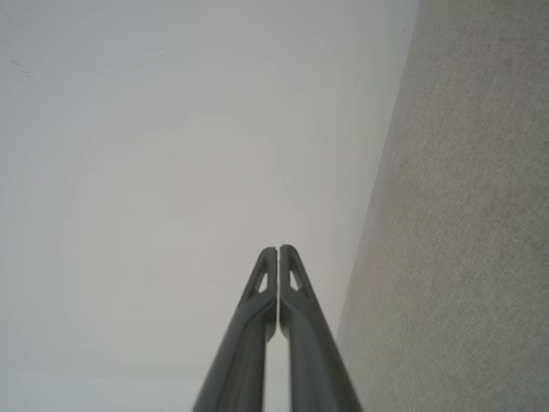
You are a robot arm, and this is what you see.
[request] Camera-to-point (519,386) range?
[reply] 5.9 inches.
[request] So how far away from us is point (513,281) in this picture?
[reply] 6.2 inches.
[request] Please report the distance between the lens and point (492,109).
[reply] 6.8 inches.
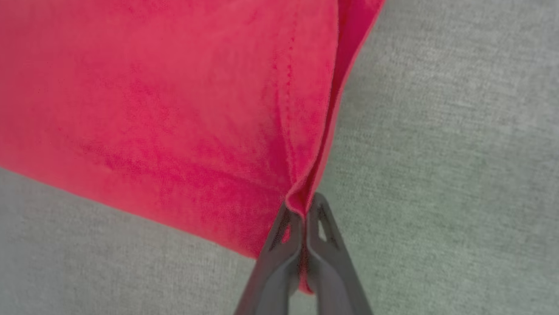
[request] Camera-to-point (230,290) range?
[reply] 5.9 inches.
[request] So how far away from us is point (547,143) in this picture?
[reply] 4.4 inches.
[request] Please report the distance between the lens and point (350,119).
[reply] 4.9 inches.
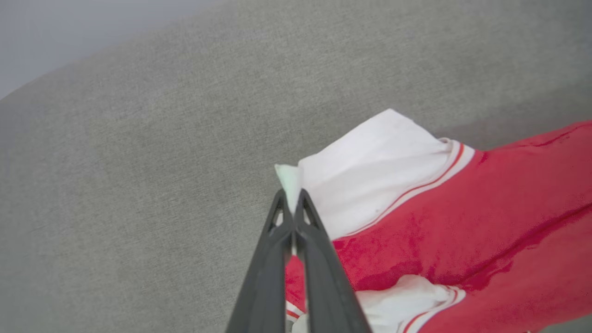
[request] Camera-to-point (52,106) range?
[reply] 9.8 inches.
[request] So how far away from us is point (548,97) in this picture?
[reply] 8.7 inches.
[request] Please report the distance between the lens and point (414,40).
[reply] 9.2 inches.
